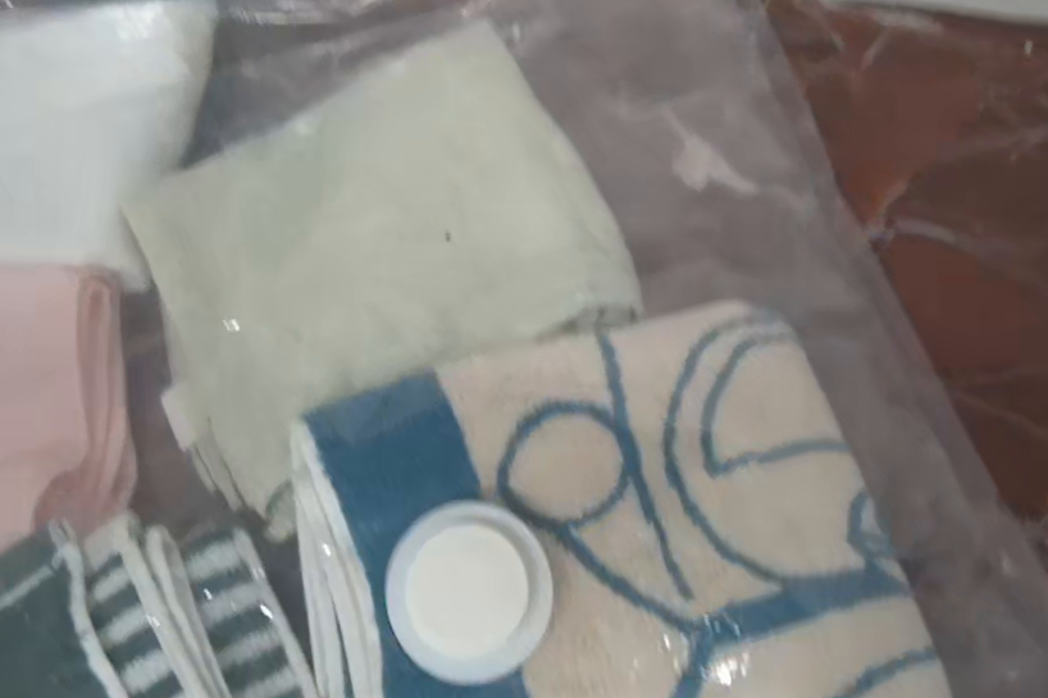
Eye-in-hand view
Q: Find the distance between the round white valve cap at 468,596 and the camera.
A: About 289 millimeters from the camera.
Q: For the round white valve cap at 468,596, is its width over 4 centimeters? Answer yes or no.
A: Yes.
